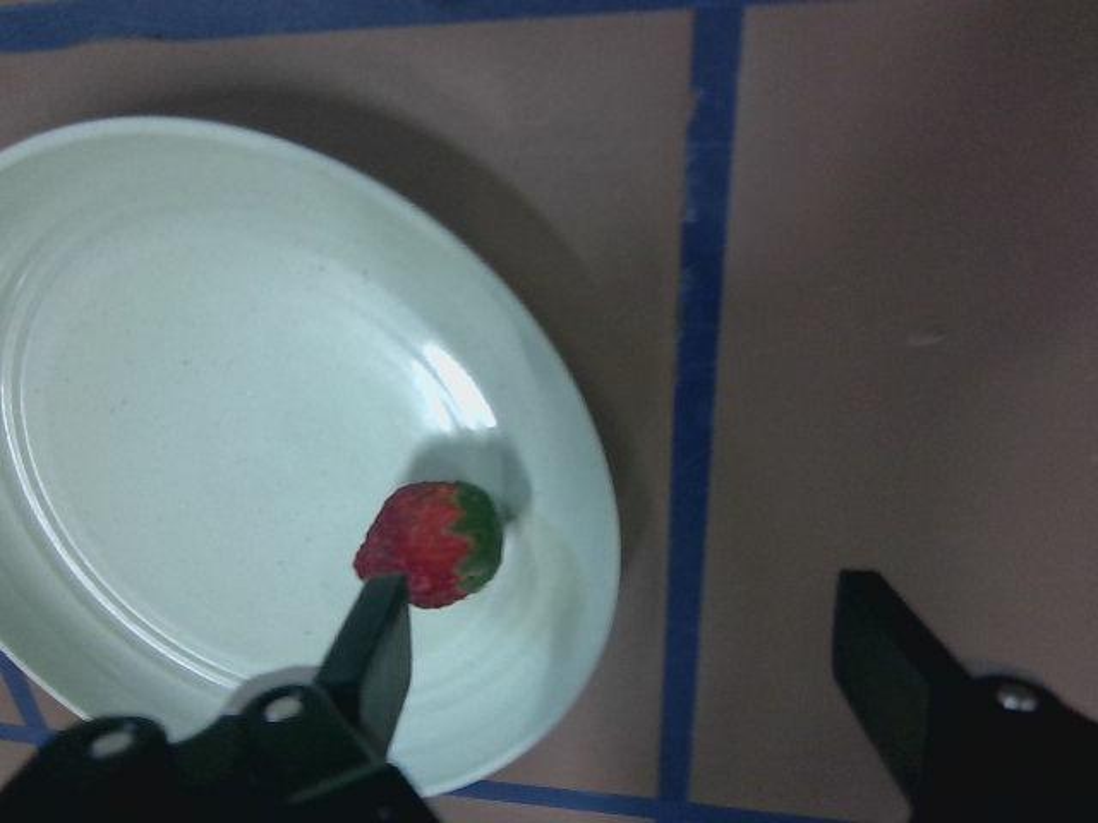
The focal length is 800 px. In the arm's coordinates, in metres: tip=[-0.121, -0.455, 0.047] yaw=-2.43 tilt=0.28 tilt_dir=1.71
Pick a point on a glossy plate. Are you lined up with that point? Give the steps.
Glossy plate: pixel (249, 343)
Where the gripper would land: (642, 474)
Error right in the picture ≈ -0.100 m
Error up in the picture ≈ 0.032 m
Picture right, in the arm's axes = (cos(yaw), sin(yaw)) = (cos(-2.43), sin(-2.43)) = (-0.757, -0.653)
Picture up, in the arm's axes = (-sin(yaw), cos(yaw)) = (0.653, -0.757)
Move = error right × picture right + error up × picture up = -0.100 × (-0.757, -0.653) + 0.032 × (0.653, -0.757) = (0.097, 0.041) m
New position = tip + move = (-0.121, -0.455) + (0.097, 0.041) = (-0.024, -0.414) m
Distance to move = √(0.097² + 0.041²) = 0.105 m
Lined up (within 0.02 m)? 0.105 ≥ 0.02, so no
